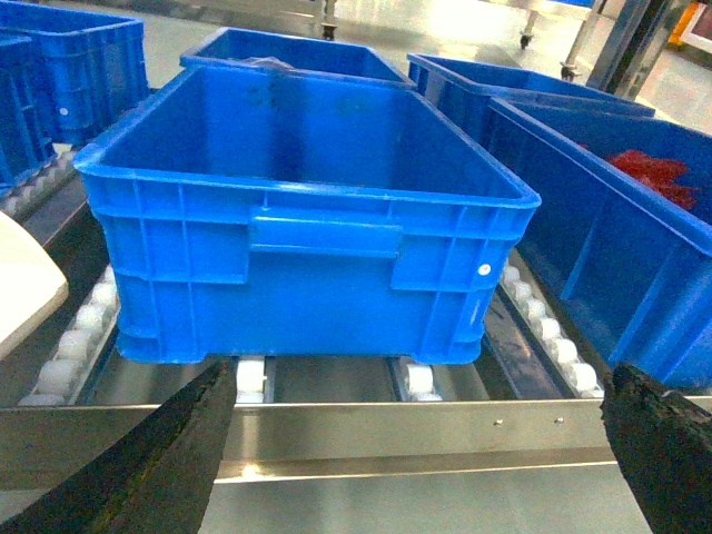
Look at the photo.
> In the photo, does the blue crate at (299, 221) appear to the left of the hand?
yes
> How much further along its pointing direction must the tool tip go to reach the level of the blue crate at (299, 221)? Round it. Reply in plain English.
In the pointing direction, the distance still to close between the jaws and the blue crate at (299, 221) is 19 cm.
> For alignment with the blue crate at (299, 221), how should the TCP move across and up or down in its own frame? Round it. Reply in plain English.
To line the gripper up with the blue crate at (299, 221) in its own frame, it should move 5 cm to the left and 4 cm down.
